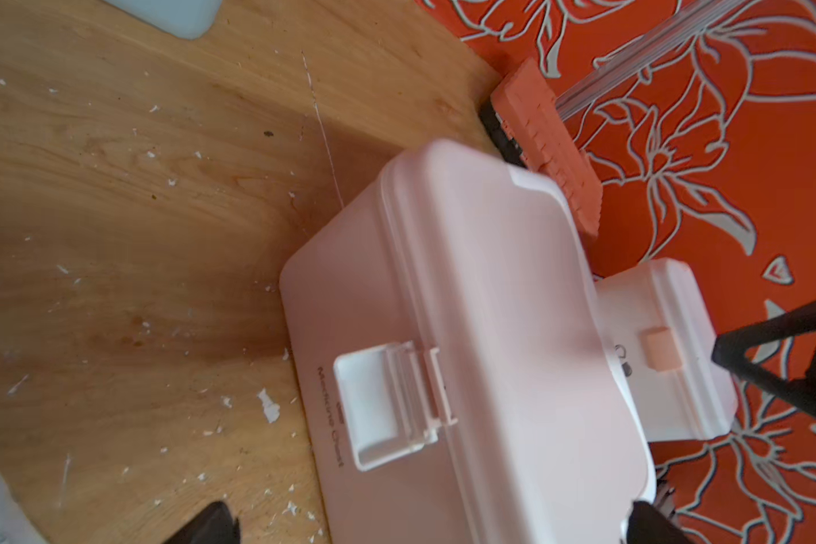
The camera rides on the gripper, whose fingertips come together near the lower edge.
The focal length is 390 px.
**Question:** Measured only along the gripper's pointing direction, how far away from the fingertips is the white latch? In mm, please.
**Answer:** 65 mm

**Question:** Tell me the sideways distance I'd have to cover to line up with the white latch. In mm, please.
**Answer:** 17 mm to the left

